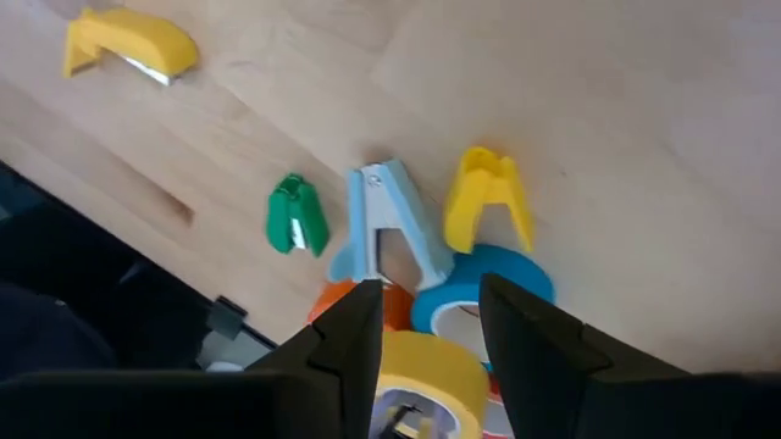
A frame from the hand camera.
Question: which direction should the gripper slide sideways so it gets farther from the blue roll at pixel <467, 271>?
Answer: Left

Question: Is the straight-line distance from the robot's fingertips to the yellow roll at pixel <426, 373> at most 0.16 m?
Answer: Yes

Question: which way does the blue roll at pixel <467, 271> move in the image to get to the yellow roll at pixel <426, 373>, up or down?
Answer: Down

